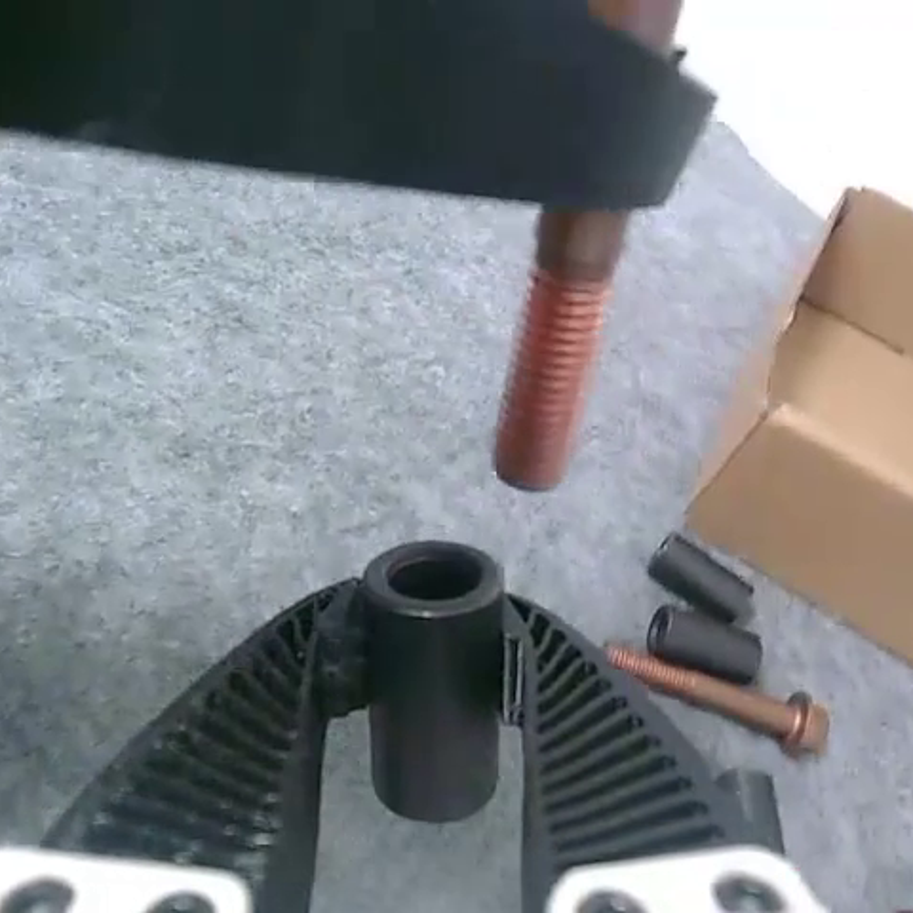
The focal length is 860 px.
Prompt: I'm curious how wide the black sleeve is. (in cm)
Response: 1.9

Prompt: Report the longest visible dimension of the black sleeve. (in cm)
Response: 4.2

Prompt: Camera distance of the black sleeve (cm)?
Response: 11.7

